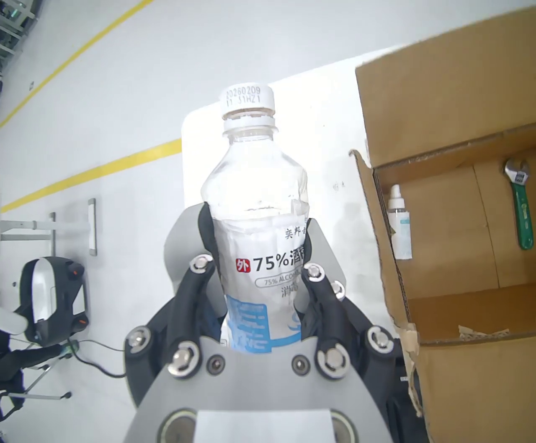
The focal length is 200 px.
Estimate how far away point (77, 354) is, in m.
1.646
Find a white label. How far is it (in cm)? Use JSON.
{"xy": [261, 254], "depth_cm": 10.7}
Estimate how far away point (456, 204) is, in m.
0.322
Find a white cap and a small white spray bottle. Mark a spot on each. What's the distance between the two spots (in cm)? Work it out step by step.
White cap: pixel (239, 99), depth ≈ 10.4 cm
Small white spray bottle: pixel (399, 217), depth ≈ 34.9 cm
Difference in the image plane ≈ 26.4 cm
Depth difference = 34.9 - 10.4 = 24.5 cm
Distance = √(difference in the image plane² + depth difference²) = √(26.4² + 24.5²) = 36.0 cm
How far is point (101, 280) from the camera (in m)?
1.562
